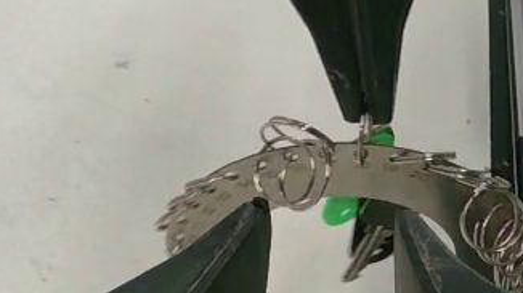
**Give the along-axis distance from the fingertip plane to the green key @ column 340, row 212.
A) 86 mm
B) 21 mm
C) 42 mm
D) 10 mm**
C)

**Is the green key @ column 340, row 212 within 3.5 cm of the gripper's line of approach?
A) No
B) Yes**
A)

